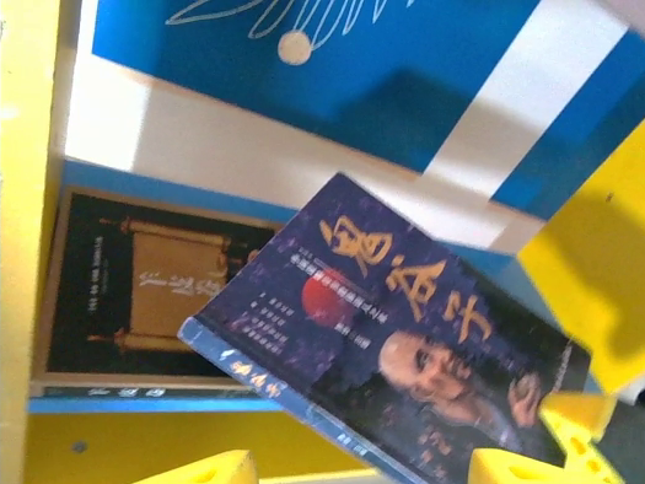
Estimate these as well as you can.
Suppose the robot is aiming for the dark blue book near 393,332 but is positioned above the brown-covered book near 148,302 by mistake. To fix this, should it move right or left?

right

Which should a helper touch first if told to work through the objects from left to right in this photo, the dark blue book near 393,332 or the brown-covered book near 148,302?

the brown-covered book

